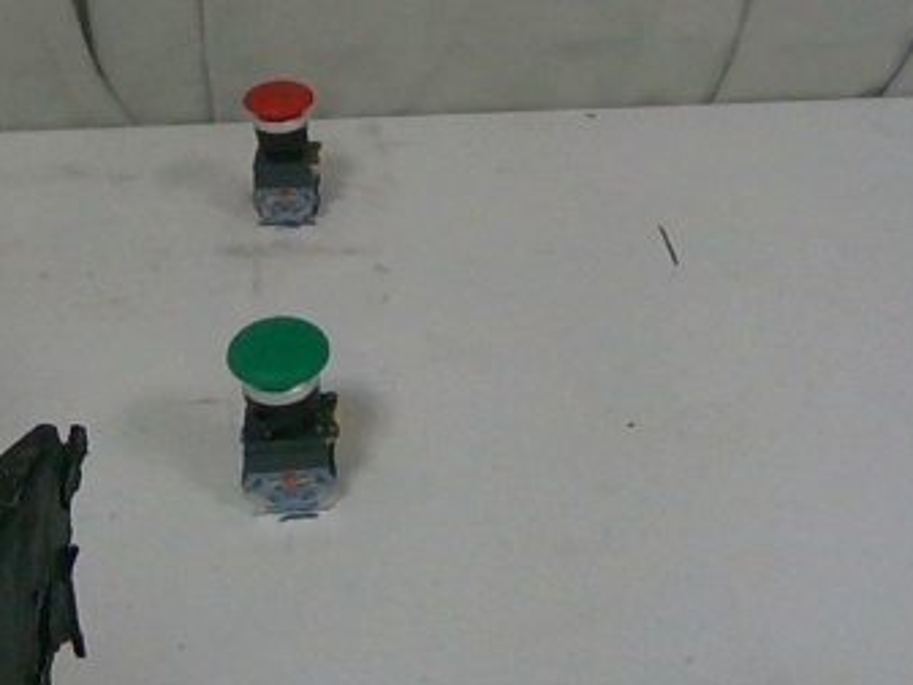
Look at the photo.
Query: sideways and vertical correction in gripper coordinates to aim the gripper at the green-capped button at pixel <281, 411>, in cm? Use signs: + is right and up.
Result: [-4.7, -20.1]
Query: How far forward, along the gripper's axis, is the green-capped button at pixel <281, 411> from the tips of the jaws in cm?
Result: 22.7
